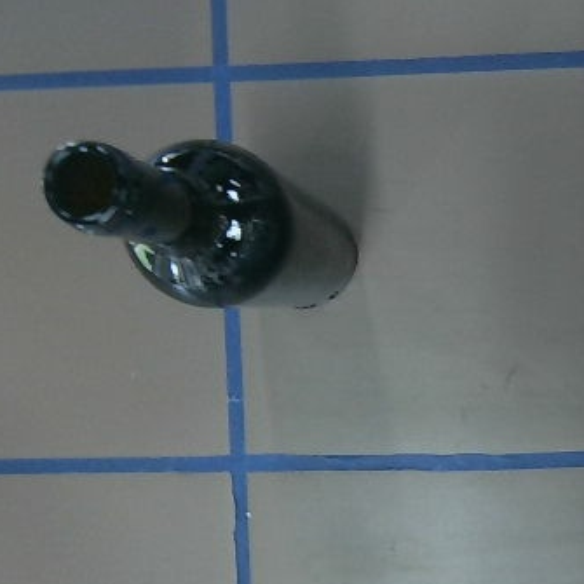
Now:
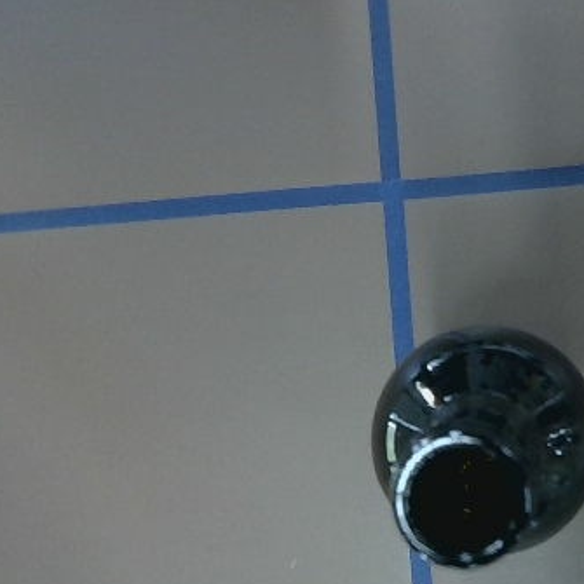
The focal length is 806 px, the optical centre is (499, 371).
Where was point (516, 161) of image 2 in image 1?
[323, 54]
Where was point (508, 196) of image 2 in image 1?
[315, 82]
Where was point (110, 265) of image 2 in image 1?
out of view
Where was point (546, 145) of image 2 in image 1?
[347, 42]
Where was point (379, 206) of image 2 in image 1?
[210, 86]
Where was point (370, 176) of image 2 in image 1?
[203, 61]
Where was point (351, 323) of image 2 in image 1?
hidden
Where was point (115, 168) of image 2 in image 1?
out of view
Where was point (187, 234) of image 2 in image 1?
[55, 102]
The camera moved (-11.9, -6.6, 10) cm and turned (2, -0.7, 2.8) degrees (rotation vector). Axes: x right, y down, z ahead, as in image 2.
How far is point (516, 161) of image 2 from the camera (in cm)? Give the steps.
Match in image 1: (323, 54)
Lens distortion: small
With the camera's turn undone = (323, 54) rotated by (-2, 0.7, -2.8) degrees = (321, 95)
Shift in x = 321 - 516 = -195 px
Pixels from centre = 321 - 499 = -178 px
Depth = (focal length * move right - pixels from centre * move ahead) / shift = (806 * (-11.9) - (-178) * 10) / (-195) = (-9591.4 - (-1780)) / (-195) = -7811.4 / (-195) = 40.1 cm
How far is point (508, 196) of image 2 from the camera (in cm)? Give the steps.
Match in image 1: (315, 82)
Lens distortion: small
With the camera's turn undone = (315, 82) rotated by (-2, 0.7, -2.8) degrees = (314, 123)
Shift in x = 314 - 508 = -194 px
Pixels from centre = 314 - 499 = -185 px
Depth = (focal length * move right - pixels from centre * move ahead) / shift = (806 * (-11.9) - (-185) * 10) / (-194) = (-9591.4 - (-1850)) / (-194) = -7741.4 / (-194) = 39.9 cm
